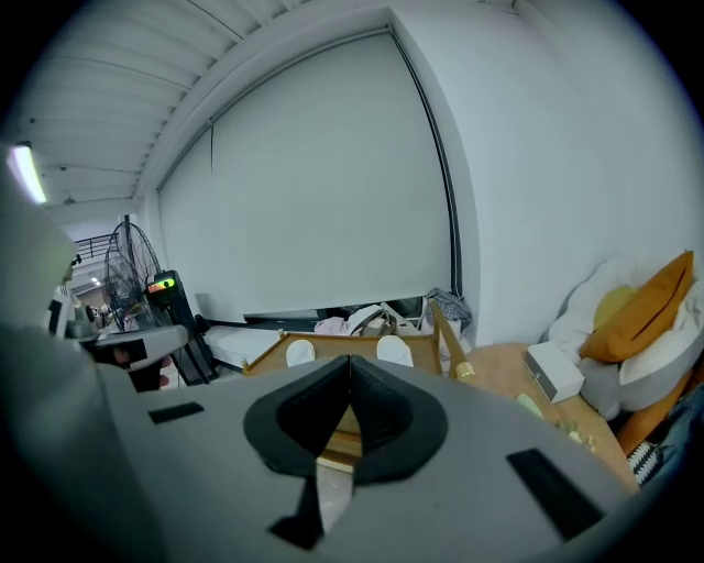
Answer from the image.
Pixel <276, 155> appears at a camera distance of 89 cm.
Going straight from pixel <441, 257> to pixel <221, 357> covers 221 cm.
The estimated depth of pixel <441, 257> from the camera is 89 cm.
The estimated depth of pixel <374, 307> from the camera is 97 cm.
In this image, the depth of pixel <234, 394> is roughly 5 cm.
